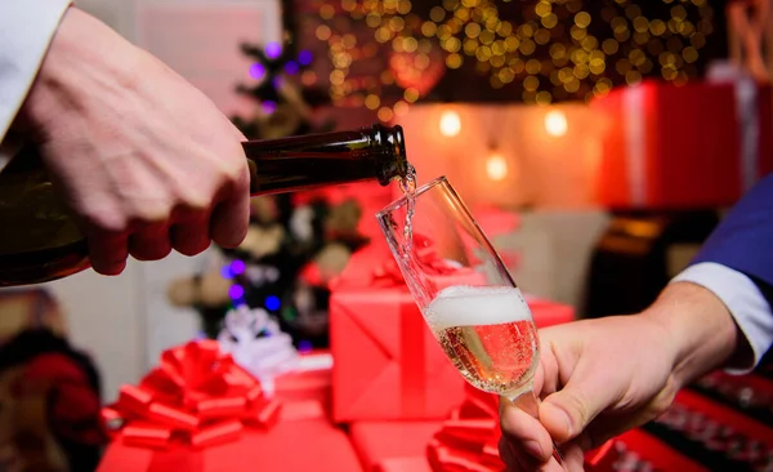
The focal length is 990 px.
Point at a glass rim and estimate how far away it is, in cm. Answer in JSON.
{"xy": [418, 194], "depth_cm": 59.4}
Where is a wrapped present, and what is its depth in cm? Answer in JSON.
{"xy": [388, 344], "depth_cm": 81.2}
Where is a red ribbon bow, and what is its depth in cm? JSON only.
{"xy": [191, 401], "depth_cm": 78.3}
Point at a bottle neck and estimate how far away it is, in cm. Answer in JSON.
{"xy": [326, 159], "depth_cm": 58.7}
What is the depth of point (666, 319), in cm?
72.5
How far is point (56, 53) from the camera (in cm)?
46.5
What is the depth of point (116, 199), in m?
0.47
